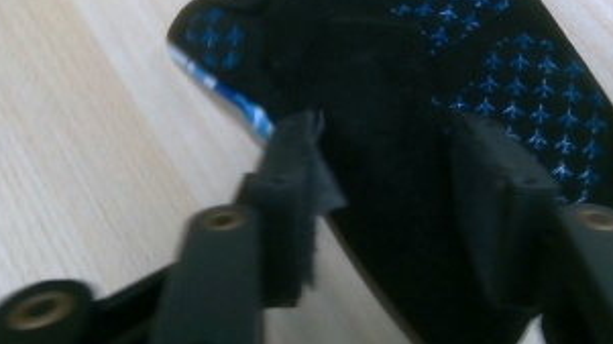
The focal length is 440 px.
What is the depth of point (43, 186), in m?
0.113
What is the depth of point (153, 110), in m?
0.121
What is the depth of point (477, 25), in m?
0.101
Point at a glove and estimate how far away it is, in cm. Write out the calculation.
Pixel: (387, 31)
Edges: (334, 175), (538, 2)
Apparent size = √((538 − 334)² + (175 − 2)²) = 267 px
True size ≈ 6.2 cm
Distance = focal length × true size ÷ apparent size = 440 × 6.2 ÷ 267 = 10.2 cm
